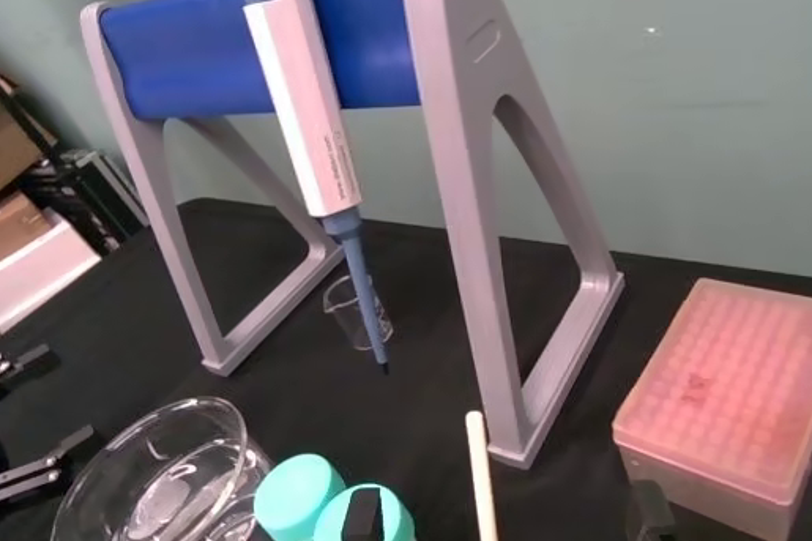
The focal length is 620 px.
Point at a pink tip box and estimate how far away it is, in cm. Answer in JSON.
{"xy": [727, 410], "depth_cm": 29.4}
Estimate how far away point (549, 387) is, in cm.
38.7
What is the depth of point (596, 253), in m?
0.421
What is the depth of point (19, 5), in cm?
131.5
